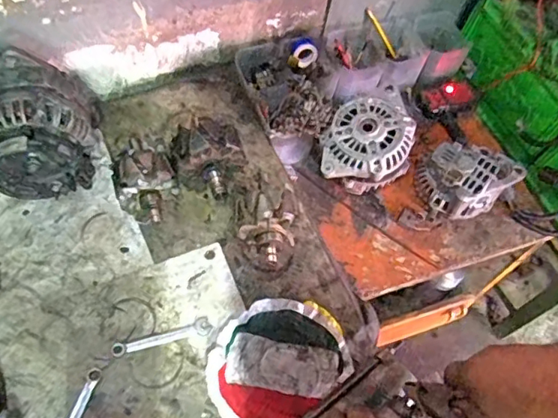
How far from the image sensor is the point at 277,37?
983 millimetres

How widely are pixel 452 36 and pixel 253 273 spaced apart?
26.00 inches

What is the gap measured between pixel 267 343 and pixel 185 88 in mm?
462

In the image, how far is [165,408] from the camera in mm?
660

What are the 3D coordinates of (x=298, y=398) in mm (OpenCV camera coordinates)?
(25, 239, 672)

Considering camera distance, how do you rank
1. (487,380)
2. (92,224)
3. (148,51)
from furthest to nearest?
(148,51) → (92,224) → (487,380)

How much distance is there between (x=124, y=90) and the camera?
918 millimetres

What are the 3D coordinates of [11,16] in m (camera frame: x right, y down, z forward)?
(-0.361, -0.260, 0.723)

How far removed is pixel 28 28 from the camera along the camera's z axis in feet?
2.454

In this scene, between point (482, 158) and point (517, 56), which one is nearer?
point (482, 158)

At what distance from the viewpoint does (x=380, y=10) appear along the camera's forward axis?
3.320 ft

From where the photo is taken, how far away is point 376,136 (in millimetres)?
825

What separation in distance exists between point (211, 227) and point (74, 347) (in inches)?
9.67

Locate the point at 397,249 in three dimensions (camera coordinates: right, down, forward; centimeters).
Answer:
(19.5, 6.6, 88.5)

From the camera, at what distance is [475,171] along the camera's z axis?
90.7 cm

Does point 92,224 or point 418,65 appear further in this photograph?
point 418,65

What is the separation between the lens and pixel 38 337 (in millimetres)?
683

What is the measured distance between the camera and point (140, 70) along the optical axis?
0.906 metres

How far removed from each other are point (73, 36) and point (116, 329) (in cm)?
43.6

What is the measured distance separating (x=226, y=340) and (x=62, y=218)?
0.296m

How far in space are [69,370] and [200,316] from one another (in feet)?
0.571

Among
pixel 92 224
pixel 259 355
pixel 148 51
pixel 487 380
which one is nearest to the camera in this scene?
pixel 487 380
